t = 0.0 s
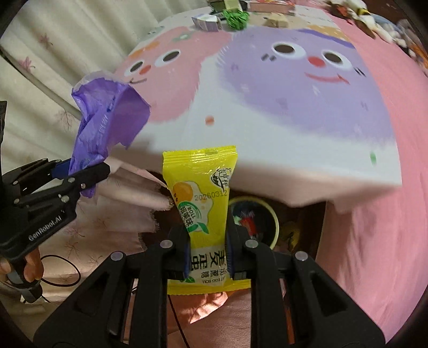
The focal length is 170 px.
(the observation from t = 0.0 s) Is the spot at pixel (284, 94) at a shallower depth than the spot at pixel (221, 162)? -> No.
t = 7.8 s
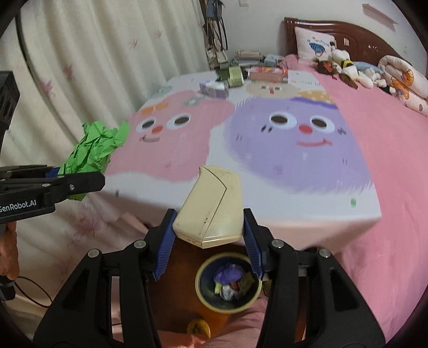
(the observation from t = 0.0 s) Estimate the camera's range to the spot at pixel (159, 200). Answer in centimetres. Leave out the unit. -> 80.9
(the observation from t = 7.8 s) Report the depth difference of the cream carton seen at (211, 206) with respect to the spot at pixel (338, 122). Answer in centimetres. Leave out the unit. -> -15.4
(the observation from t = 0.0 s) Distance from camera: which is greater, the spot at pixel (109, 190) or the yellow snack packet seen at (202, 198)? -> spot at pixel (109, 190)
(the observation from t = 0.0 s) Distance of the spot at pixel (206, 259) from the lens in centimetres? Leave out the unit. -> 8.8
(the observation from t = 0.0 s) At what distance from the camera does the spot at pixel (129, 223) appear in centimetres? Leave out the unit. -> 65.6
